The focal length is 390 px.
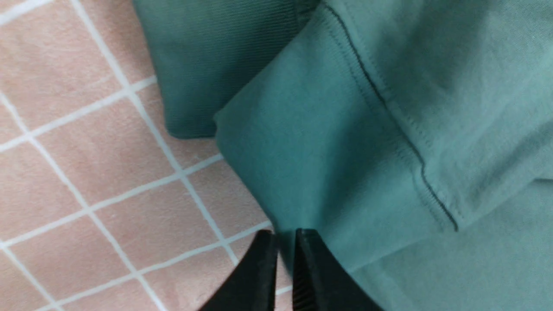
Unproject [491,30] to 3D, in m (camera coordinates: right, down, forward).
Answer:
(0.071, -0.043, 0.131)

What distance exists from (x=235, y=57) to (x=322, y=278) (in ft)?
0.300

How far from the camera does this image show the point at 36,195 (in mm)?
174

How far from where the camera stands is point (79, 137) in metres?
0.164

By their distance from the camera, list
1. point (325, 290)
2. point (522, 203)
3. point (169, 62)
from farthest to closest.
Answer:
1. point (522, 203)
2. point (169, 62)
3. point (325, 290)

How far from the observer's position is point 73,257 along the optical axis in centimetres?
18.7

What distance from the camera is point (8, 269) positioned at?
0.189 m

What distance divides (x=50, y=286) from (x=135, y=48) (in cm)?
12.8

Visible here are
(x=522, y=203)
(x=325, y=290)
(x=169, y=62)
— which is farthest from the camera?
(x=522, y=203)

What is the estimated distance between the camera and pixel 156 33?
14.1 cm

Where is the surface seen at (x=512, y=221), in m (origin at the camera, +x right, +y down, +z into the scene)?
(0.105, 0.027, 0.175)

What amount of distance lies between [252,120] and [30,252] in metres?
0.134

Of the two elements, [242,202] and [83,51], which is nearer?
[83,51]

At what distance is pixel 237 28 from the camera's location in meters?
0.142

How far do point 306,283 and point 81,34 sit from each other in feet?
0.411

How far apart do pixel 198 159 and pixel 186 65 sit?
0.139 feet

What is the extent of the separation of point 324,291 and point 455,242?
121 millimetres

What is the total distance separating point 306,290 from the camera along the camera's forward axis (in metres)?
0.090

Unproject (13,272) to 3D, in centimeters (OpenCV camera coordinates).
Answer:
(-12.9, 5.4, 19.0)

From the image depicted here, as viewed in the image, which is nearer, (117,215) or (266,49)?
(266,49)

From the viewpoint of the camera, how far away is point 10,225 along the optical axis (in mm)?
180

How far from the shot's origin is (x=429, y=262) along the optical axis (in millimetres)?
181

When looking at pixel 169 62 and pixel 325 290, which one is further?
pixel 169 62
